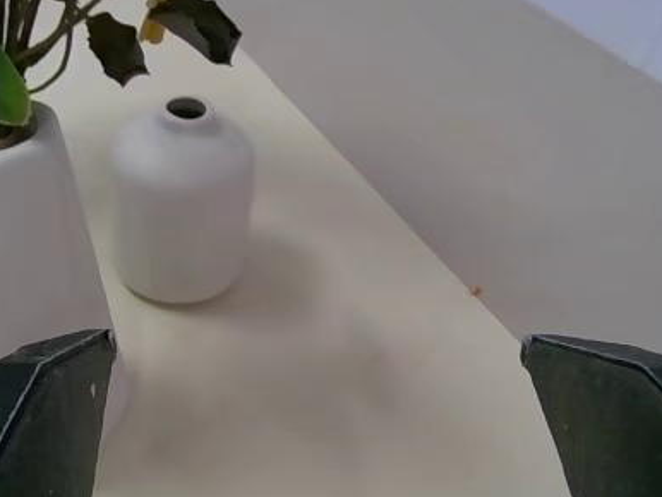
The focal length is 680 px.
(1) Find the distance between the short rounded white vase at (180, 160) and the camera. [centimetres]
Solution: 30.1 centimetres from the camera.
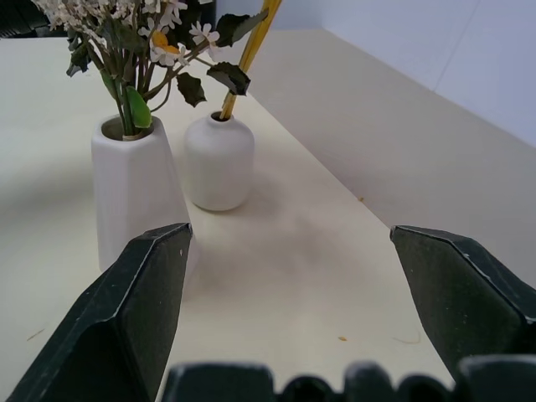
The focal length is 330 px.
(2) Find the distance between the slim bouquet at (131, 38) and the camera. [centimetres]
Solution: 16.5 centimetres from the camera.
